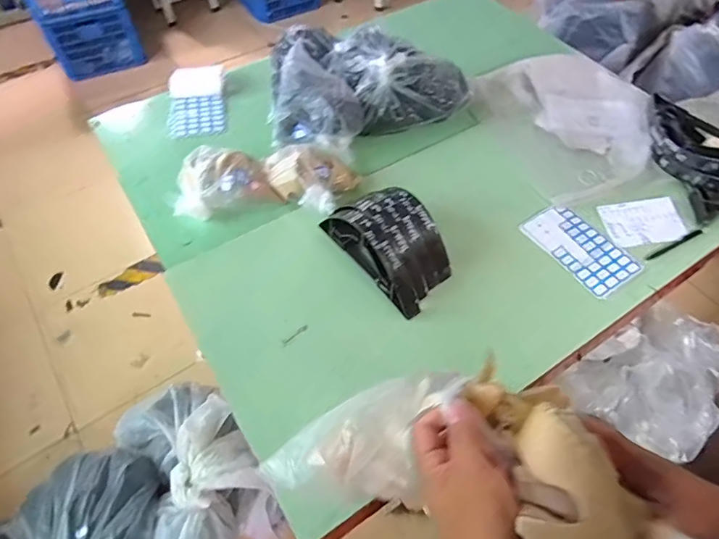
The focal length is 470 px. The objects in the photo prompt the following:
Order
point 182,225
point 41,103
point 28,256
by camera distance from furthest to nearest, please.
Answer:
1. point 41,103
2. point 28,256
3. point 182,225

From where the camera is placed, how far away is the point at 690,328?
89.8cm

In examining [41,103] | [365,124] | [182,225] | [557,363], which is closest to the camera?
[557,363]

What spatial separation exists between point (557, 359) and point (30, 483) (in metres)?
1.42

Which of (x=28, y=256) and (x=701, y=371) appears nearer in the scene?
(x=701, y=371)

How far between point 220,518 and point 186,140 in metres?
0.91

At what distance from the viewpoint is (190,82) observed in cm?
114.6

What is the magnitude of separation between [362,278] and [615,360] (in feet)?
1.92

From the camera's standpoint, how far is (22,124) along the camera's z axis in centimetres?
202.0

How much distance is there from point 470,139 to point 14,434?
1536 millimetres

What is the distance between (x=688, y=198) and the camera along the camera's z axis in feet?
3.10

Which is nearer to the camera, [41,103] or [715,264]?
[715,264]

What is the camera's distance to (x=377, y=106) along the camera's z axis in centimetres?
99.3

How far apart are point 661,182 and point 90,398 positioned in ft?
5.41

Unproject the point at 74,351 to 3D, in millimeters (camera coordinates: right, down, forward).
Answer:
(-937, 270, 1555)

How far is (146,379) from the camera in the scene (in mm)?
1508

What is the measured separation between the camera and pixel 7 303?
5.404 feet

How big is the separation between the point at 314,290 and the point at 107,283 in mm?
1190

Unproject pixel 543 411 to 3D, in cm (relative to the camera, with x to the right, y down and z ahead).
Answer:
(12.7, 9.7, 32.5)

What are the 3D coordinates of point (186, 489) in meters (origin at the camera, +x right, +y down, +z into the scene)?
(-0.414, 0.527, 1.133)

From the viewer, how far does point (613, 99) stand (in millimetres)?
1075

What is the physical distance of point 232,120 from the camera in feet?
3.55

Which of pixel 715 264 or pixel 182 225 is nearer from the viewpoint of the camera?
pixel 182 225
